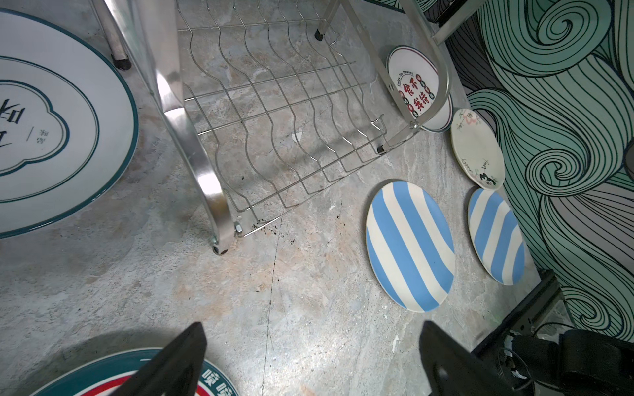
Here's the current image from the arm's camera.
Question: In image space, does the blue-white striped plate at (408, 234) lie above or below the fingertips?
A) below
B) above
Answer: B

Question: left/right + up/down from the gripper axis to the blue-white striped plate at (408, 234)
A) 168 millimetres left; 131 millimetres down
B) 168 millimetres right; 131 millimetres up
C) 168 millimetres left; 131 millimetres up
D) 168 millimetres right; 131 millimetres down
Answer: D

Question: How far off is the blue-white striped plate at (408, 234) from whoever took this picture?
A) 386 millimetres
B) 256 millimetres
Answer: A

